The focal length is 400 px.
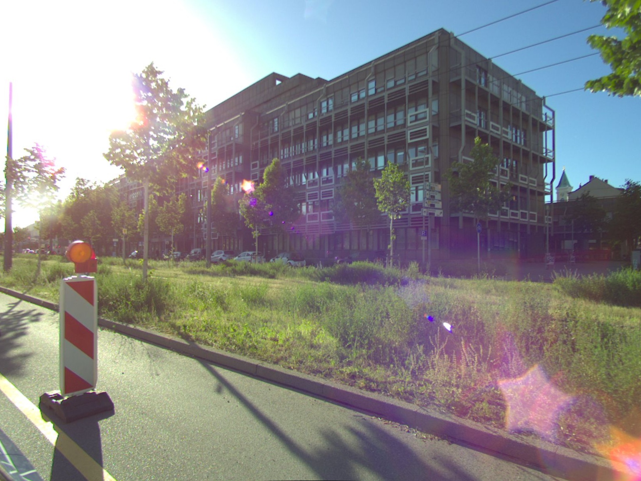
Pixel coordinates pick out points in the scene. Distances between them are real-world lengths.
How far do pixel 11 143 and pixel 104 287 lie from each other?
16984mm

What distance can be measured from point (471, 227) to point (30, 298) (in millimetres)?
35653

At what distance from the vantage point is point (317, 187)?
47.0m

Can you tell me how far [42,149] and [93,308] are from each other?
36.5ft

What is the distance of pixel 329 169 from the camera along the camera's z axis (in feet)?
156

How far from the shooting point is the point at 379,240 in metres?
41.8

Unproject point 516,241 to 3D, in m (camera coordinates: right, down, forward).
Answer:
(22.35, 0.16, 46.04)

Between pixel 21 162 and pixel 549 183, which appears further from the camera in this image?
pixel 549 183

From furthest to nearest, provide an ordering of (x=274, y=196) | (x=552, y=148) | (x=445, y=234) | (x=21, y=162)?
(x=552, y=148) → (x=274, y=196) → (x=445, y=234) → (x=21, y=162)

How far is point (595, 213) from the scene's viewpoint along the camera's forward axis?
4840cm

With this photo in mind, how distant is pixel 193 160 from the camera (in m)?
9.80

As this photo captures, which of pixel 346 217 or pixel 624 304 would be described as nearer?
pixel 624 304

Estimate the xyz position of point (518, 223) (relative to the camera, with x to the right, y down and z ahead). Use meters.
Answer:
(21.48, -1.80, 43.78)

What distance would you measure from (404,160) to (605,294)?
97.4ft

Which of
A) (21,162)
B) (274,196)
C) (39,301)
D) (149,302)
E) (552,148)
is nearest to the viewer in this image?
(149,302)

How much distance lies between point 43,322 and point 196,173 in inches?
178

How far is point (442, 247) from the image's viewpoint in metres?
36.1

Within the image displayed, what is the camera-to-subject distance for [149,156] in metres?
9.49

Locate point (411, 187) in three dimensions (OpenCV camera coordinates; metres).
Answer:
(4.26, -2.41, 18.85)

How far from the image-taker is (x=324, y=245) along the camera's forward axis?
47.5 meters

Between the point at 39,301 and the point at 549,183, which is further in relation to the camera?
the point at 549,183

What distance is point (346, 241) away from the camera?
45.4 metres

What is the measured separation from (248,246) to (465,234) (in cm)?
3075
